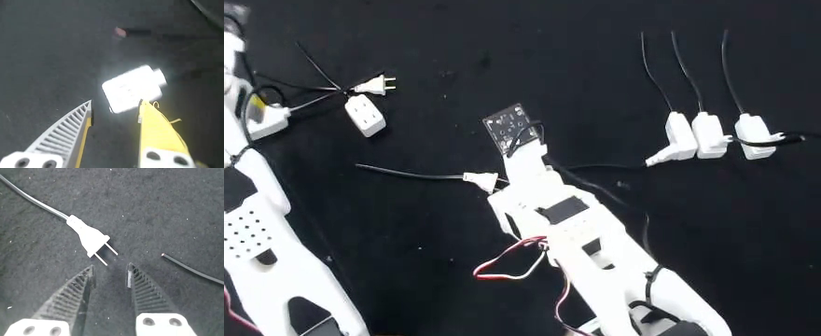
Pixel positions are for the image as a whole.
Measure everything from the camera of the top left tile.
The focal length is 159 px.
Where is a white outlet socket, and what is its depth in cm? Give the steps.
Position in the image: (133, 91)
Edge pixels: (107, 98), (164, 76)
Apparent size = √((164 - 107)² + (98 - 76)²) = 61 px
True size ≈ 6.1 cm
Distance from the camera = focal length · true size / apparent size = 159 · 6.1 / 61 = 15.9 cm
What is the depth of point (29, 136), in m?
0.19
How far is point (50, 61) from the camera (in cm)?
17.2
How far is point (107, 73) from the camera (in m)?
0.16
